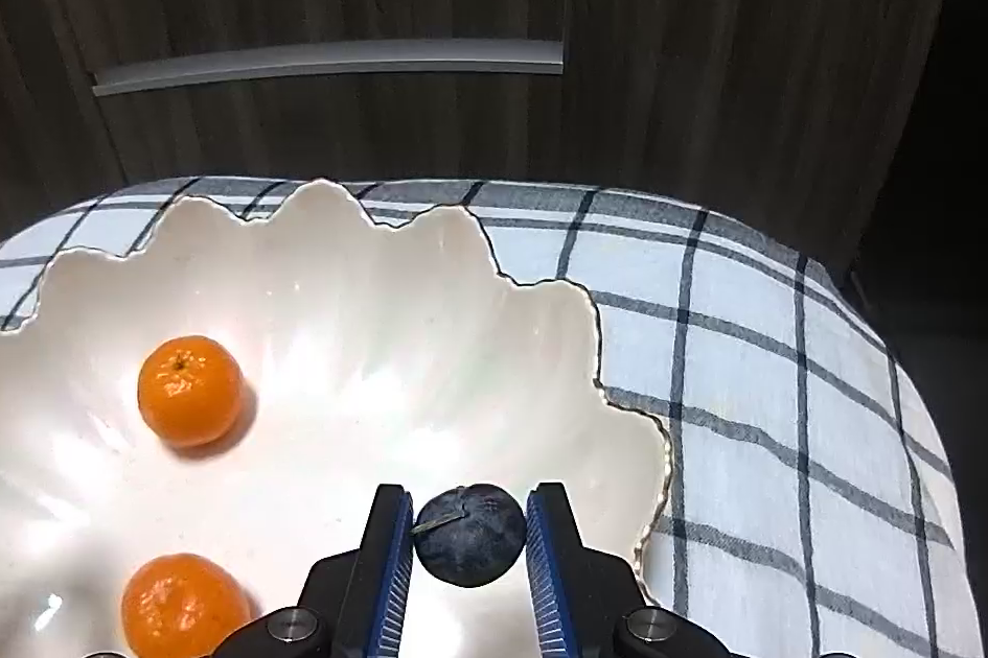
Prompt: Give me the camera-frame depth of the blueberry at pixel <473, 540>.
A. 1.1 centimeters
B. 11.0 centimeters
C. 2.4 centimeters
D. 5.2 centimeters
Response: B

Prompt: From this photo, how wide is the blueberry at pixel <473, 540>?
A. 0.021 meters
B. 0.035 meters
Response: A

